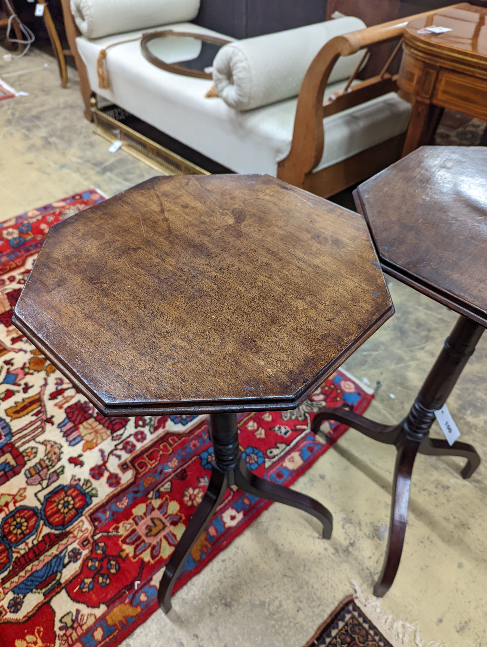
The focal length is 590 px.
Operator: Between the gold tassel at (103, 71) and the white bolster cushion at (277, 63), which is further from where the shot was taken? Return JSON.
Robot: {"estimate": "gold tassel"}
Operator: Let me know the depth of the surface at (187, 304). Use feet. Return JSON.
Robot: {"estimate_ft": 3.3}
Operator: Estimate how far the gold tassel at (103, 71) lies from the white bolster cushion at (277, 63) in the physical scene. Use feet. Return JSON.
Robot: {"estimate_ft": 3.1}
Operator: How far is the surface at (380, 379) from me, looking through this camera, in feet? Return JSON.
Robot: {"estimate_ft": 5.4}
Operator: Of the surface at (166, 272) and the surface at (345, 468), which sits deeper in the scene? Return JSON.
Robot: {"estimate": "surface at (345, 468)"}
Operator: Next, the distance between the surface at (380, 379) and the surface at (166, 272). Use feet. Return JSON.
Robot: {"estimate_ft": 2.7}
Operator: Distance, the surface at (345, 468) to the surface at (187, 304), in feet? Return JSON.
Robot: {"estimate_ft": 2.3}
